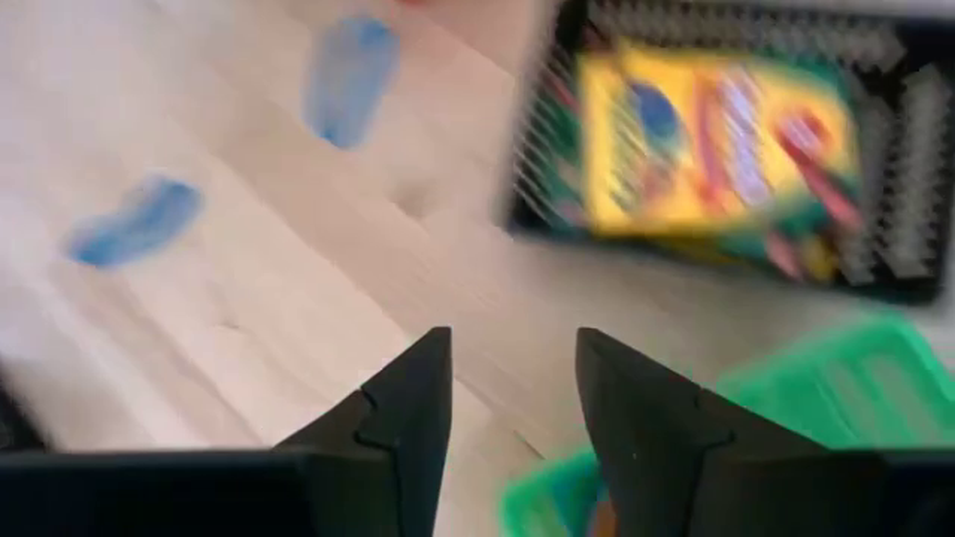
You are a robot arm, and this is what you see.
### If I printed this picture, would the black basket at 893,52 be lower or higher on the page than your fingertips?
higher

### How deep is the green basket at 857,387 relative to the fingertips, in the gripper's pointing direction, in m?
~0.064 meters

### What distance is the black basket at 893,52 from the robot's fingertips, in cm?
~19.5 centimeters

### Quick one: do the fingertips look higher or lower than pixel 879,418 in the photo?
higher

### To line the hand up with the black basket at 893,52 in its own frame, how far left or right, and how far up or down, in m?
0.149 meters to the right, then 0.067 meters up

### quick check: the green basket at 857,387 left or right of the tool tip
right

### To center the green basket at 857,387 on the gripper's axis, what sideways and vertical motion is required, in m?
0.139 meters to the right, then 0.055 meters down

